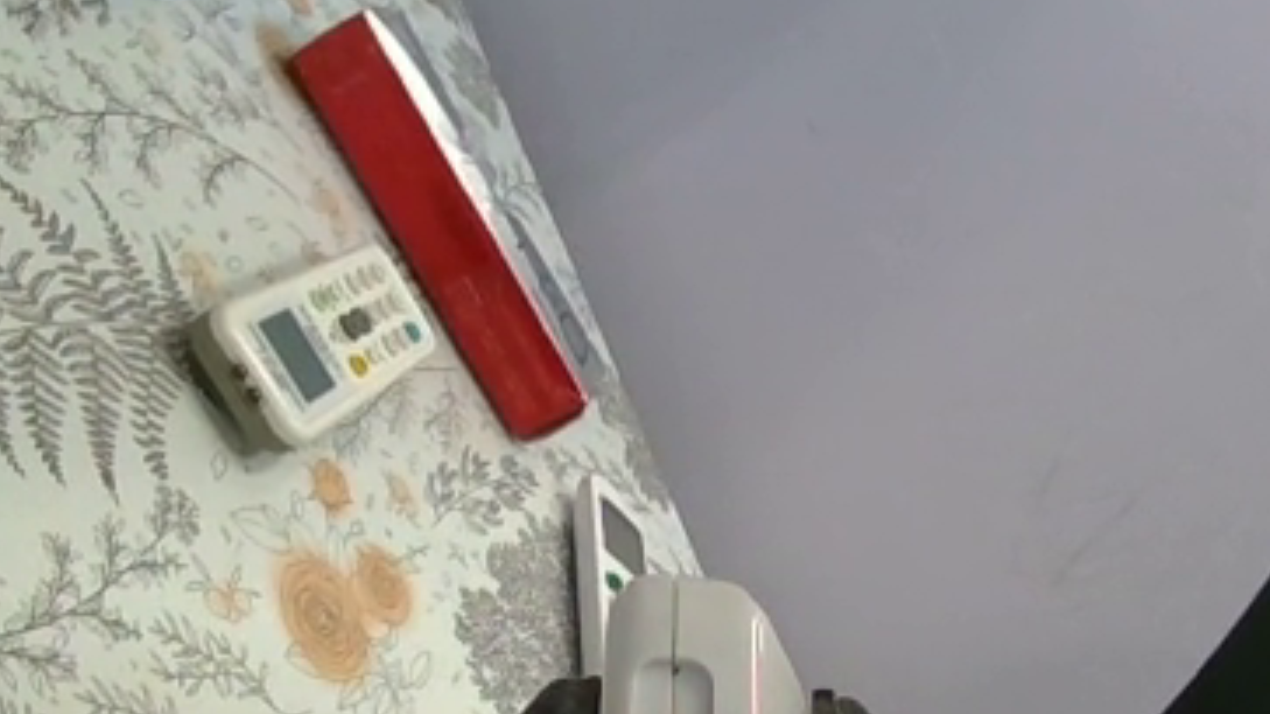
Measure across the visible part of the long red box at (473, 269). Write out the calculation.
Real span ≈ 18.6 cm
Opposite edges: (329, 29), (565, 422)
Span in pixels = √((565 - 329)² + (422 - 29)²) = 458 px
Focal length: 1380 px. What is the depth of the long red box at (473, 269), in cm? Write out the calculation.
Distance = focal length · real span / span in pixels = 1380 · 18.6 / 458 = 56.0 cm
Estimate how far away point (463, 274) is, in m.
0.586
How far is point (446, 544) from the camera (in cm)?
52.4
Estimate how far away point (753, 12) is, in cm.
80.6
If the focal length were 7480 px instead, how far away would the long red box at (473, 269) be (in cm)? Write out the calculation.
Distance = focal length · real span / span in pixels = 7480 · 18.6 / 458 = 303.8 cm
